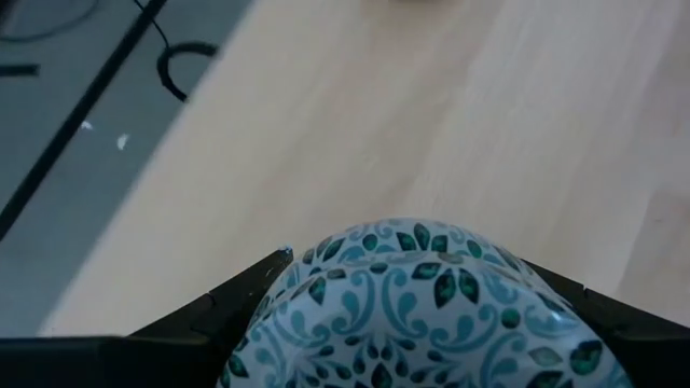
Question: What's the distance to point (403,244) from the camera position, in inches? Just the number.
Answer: 2.5

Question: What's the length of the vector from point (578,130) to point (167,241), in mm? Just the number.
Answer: 185

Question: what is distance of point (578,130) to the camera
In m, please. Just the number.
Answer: 0.149

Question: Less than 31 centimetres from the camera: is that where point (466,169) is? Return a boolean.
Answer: true

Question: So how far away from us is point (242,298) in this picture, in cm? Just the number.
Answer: 7.2

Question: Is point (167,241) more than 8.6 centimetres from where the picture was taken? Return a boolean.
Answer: true

